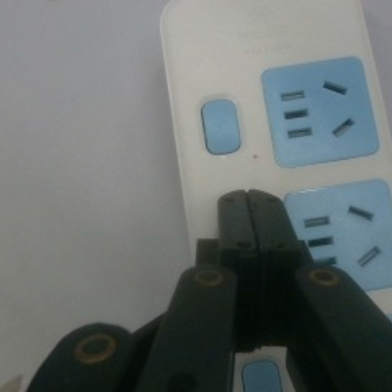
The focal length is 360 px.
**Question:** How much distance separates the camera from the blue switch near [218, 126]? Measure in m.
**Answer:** 0.117 meters

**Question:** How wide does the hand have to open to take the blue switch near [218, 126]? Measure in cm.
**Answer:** 1.1 centimeters

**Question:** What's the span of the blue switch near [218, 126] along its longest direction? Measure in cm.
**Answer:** 1.9 centimeters

